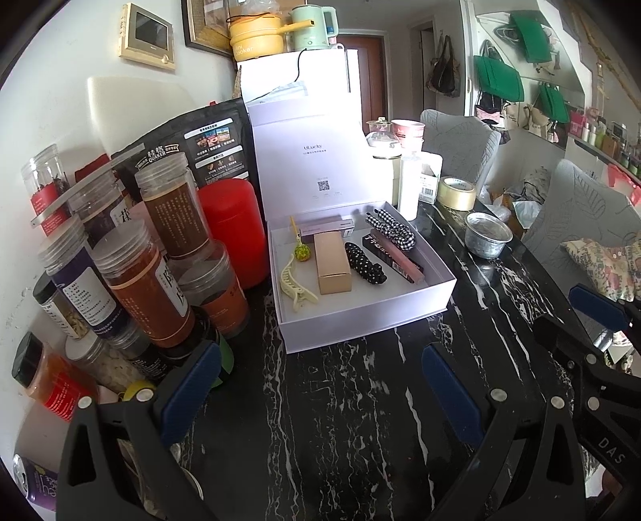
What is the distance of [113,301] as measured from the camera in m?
0.174

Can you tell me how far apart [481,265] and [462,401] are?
38.6 centimetres

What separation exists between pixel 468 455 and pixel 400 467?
0.247 ft

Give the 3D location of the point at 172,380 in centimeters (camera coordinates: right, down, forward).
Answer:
(-5.5, 4.1, 7.3)

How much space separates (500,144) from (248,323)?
2.382 m

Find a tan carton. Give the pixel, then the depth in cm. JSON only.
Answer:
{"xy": [333, 263], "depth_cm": 34.0}

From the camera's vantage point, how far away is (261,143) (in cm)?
43.0

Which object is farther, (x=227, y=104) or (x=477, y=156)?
(x=477, y=156)

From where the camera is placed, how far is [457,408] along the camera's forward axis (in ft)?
0.230

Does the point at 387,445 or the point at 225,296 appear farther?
the point at 225,296

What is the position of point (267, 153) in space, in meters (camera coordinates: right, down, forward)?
(-0.099, -0.227, 0.427)

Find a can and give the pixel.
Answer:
(34,481)

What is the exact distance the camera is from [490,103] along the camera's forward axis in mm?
1226

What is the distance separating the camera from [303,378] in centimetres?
26.2

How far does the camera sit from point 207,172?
0.346 meters

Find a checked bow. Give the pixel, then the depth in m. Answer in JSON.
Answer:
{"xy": [391, 229], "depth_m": 0.380}

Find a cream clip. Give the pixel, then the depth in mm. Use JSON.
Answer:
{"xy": [295, 283], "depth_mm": 344}

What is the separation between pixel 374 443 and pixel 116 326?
282 millimetres

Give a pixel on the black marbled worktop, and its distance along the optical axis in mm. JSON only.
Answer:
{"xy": [341, 421], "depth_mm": 219}

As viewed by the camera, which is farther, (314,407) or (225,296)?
(225,296)

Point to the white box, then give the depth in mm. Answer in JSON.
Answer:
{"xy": [361, 317], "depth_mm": 271}

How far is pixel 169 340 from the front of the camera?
0.201 m

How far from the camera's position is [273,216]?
410 mm
